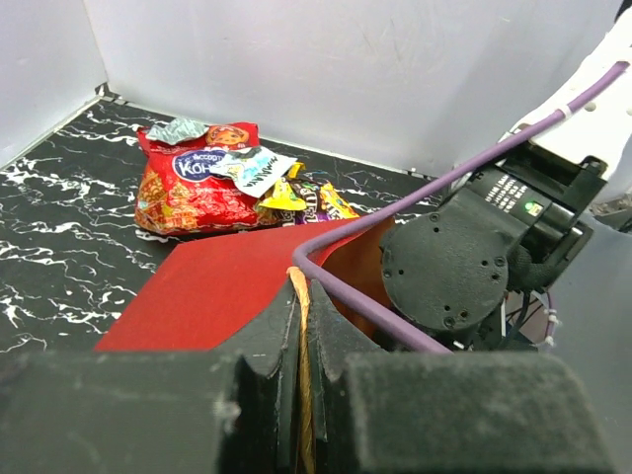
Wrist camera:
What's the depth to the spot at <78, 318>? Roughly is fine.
18 inches

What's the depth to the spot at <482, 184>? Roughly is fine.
9 inches

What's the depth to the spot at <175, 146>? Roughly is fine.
24 inches

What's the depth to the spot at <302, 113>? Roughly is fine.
28 inches

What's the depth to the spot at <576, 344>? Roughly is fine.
19 inches

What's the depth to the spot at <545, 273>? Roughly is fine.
9 inches

